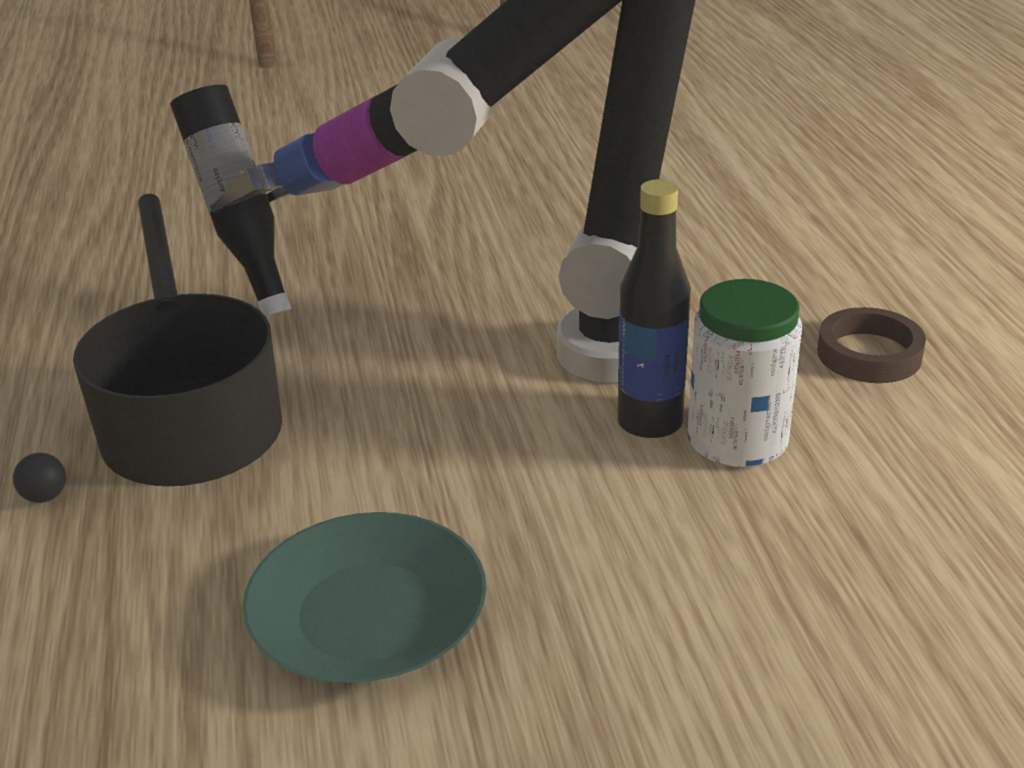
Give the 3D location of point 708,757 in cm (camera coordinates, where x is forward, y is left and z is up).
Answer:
(84.3, -13.0, -24.8)

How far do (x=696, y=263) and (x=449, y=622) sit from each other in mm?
606

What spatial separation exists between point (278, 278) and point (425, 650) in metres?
0.501

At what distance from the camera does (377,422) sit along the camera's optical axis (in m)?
1.166

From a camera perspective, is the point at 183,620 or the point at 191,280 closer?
the point at 183,620

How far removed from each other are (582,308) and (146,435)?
403mm

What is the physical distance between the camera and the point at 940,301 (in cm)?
131.3

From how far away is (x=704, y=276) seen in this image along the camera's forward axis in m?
1.370

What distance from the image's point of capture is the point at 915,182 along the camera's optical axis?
60.81 inches

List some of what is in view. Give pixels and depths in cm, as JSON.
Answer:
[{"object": "ball", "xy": [39, 477], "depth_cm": 105.8}]

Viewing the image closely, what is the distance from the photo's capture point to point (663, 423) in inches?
44.36

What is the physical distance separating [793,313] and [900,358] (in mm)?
208

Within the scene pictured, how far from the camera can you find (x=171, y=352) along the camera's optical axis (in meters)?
1.206

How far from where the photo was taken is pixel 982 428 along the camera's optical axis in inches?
44.56

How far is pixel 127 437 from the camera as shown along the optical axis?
107.2cm

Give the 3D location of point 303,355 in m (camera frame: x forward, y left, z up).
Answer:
(1.264, 0.207, 0.028)

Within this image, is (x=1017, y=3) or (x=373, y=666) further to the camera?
(x=1017, y=3)

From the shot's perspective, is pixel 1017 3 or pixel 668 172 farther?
pixel 1017 3
